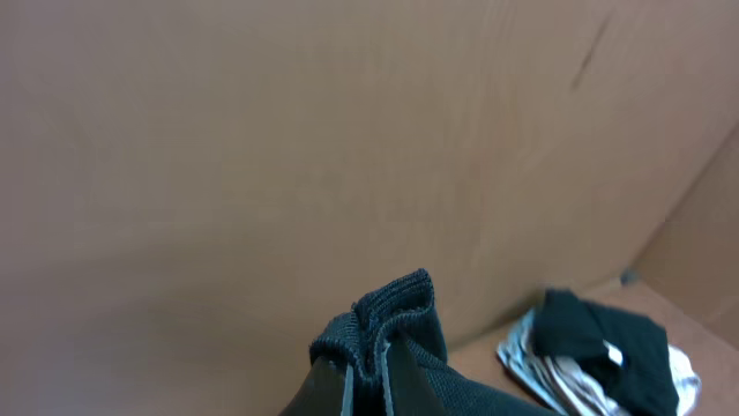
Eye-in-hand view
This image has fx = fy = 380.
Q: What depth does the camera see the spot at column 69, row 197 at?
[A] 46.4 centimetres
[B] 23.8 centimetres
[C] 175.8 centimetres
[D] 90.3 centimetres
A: B
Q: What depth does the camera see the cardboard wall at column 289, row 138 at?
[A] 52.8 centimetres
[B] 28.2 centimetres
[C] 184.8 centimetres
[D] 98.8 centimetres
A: B
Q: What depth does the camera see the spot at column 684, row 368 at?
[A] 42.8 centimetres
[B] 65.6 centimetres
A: B
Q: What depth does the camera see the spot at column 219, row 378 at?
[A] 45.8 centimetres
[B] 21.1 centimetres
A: A
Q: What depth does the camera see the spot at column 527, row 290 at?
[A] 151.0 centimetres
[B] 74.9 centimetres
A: B
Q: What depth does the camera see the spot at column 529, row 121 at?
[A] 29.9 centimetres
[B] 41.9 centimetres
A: B
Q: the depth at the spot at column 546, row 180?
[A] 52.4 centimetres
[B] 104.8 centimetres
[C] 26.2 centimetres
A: A
